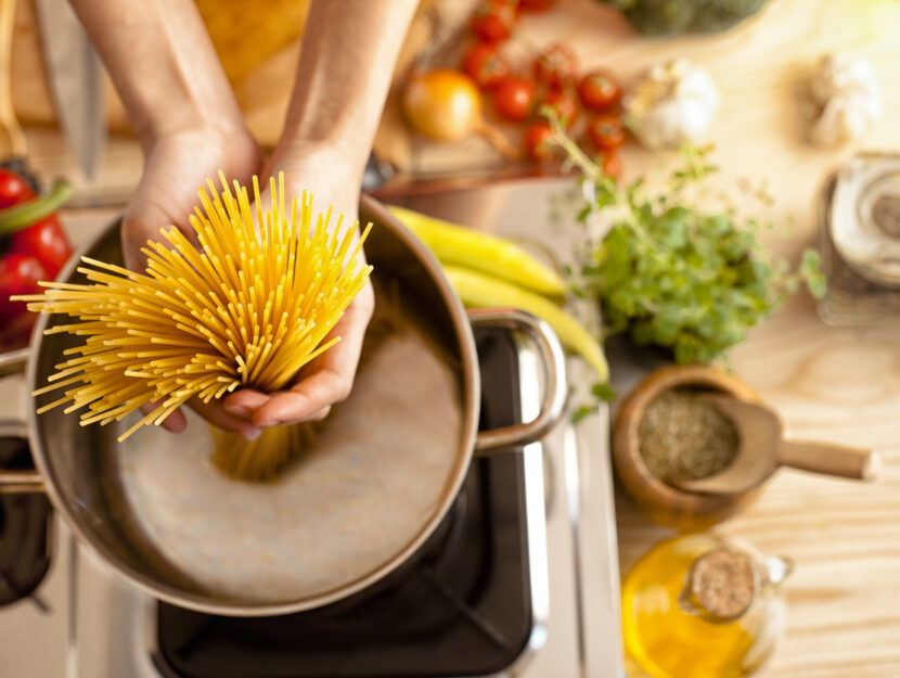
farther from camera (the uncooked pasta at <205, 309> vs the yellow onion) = The yellow onion.
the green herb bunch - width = 4.5 inches.
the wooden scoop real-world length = 4.6 inches.
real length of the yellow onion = 3.5 inches.
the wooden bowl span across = 3.8 inches.
